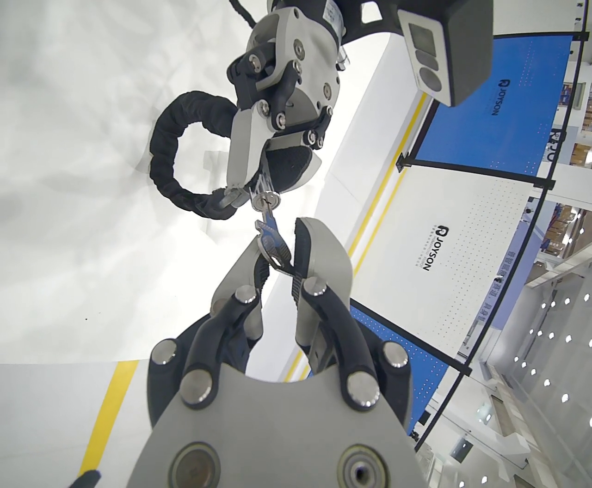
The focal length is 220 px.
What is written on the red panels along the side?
There are no red panels there; the panels are blue and white, and they say JOYSON.
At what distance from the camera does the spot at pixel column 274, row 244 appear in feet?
about 0.4ft
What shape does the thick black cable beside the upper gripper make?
A curved loop
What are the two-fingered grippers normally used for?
They are used for grasping and holding objects.
